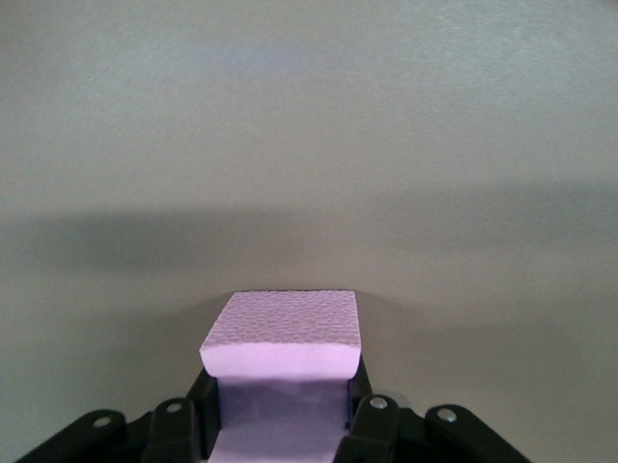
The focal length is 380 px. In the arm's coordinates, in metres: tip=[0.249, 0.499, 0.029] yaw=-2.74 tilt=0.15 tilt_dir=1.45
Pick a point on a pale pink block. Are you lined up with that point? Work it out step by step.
Pale pink block: at (283, 338)
Going straight down, the gripper lands at: (286, 368)
Error right in the picture ≈ 0.003 m
Error up in the picture ≈ 0.030 m
Picture right, in the arm's axes = (cos(yaw), sin(yaw)) = (cos(-2.74), sin(-2.74)) = (-0.920, -0.391)
Picture up, in the arm's axes = (-sin(yaw), cos(yaw)) = (0.391, -0.920)
Move = error right · picture right + error up · picture up = 0.003 · (-0.920, -0.391) + 0.030 · (0.391, -0.920) = (0.009, -0.029) m
Goal = tip + move = (0.249, 0.499) + (0.009, -0.029) = (0.258, 0.470) m
Distance to move = √(0.009² + (-0.029)²) = 0.030 m
Lined up (within 0.02 m)? 0.030 ≥ 0.02, so no
